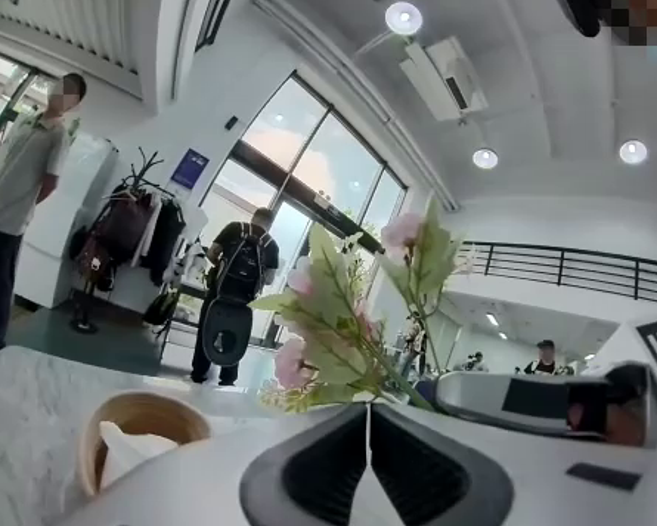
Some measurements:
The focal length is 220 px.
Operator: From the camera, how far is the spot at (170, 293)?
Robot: 2324 mm or so.
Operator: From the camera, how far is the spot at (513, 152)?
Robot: 4071 mm or so.
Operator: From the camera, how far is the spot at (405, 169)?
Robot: 4772 mm or so.
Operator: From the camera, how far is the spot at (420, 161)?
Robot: 4644 mm or so.
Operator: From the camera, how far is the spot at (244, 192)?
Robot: 3351 mm or so.
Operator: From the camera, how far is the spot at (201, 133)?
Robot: 2595 mm or so.
